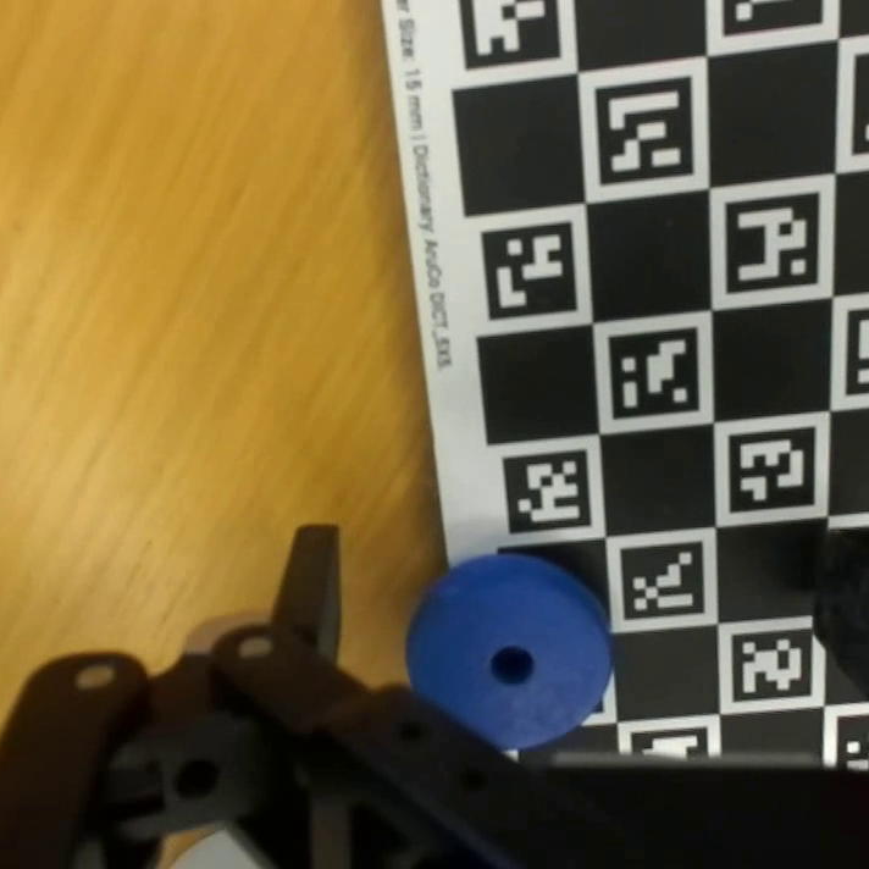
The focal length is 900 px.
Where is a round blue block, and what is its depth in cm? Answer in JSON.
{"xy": [510, 626], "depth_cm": 16.2}
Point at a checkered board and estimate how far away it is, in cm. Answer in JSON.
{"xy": [737, 376], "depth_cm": 15.5}
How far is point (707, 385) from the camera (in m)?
0.156
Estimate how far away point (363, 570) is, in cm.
17.4
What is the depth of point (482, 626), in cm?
16.2
